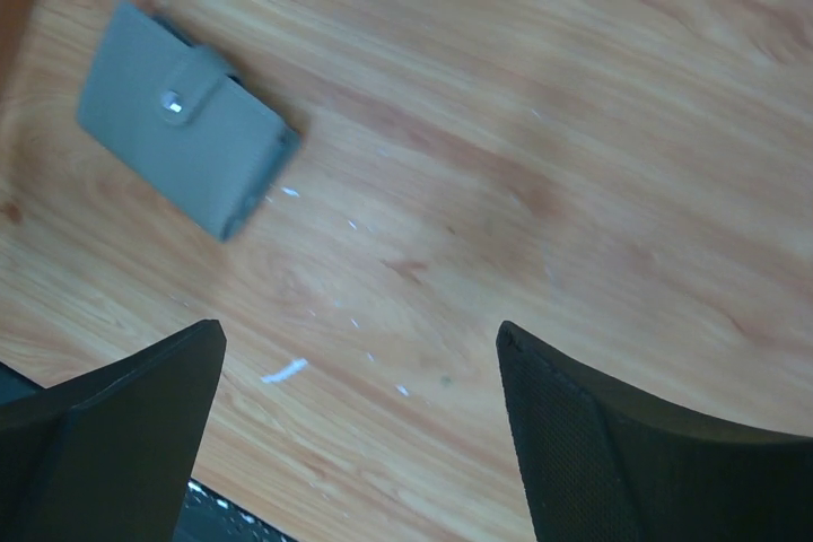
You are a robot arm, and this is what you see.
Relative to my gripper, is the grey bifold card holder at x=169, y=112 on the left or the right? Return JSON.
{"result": "left"}
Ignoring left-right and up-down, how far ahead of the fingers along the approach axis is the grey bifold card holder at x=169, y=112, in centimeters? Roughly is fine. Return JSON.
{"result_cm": 13}
